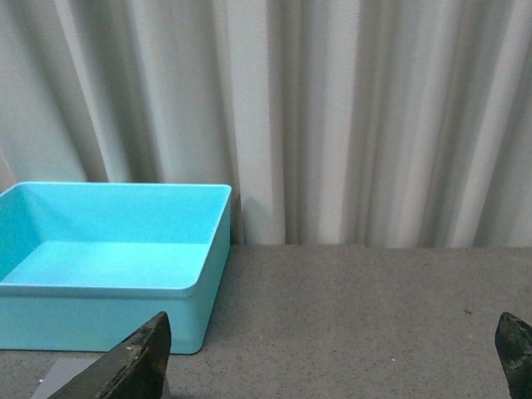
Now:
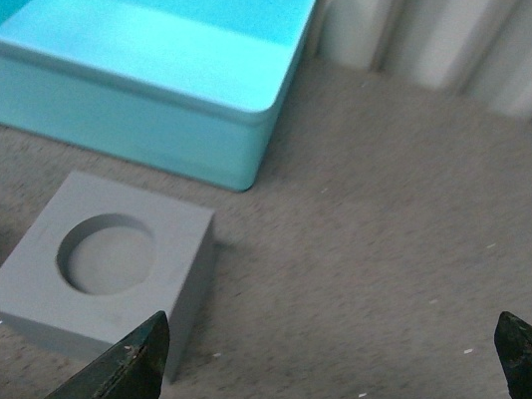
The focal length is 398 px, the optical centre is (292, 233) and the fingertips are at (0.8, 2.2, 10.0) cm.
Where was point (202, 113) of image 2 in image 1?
[151, 300]
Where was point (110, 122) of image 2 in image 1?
[84, 324]
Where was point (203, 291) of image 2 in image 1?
out of view
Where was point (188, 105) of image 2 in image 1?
[139, 296]
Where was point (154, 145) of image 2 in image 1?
[120, 333]
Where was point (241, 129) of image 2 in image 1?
[182, 303]
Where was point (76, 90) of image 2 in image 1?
[59, 305]
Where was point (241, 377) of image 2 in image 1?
out of view
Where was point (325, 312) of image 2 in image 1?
out of view
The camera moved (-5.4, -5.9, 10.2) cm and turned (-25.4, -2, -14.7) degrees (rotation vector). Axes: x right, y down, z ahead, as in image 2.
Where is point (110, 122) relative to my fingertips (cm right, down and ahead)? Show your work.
Same point in image 1: (84, 324)
Lens distortion: small
Corrected for the turn = (84, 324) rotated by (25.4, 2, 14.7) degrees = (103, 91)
Parallax in y = 91 - 122 = -31 px
Pixels from centre = 91 - 233 = -142 px
Depth = (focal length * move down - pixels from centre * move ahead) / parallax = (398 * (-5.9) - (-142) * 10.2) / (-31) = (-2348.2 - (-1448.4)) / (-31) = -899.8 / (-31) = 29.0 cm
Right of the camera ≈ -13.4 cm
Down from the camera ≈ -8.2 cm
From the fingertips = (right, down, depth) - fingertips = (-13.4, -8.2, 29.0) - (0.8, 2.2, 10.0) = (-14.2, -10.4, 19.0) cm
Would closing now pinch that exact spot? no
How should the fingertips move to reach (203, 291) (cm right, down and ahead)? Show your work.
Same point in image 1: out of view, so can't triangulate
Depth by eye ≈ 28.1 cm
Right of the camera = (x - centre x) * depth / focal length = (203 - 292) * 28.1 / 398 = -6.3 cm
Down from the camera = (y - centre y) * depth / focal length = (291 - 233) * 28.1 / 398 = 4.1 cm
From the fingertips = (right, down, depth) - fingertips = (-6.3, 4.1, 28.1) - (0.8, 2.2, 10.0) = (-7.1, 1.9, 18.1) cm
Would closing now pinch that exact spot? no
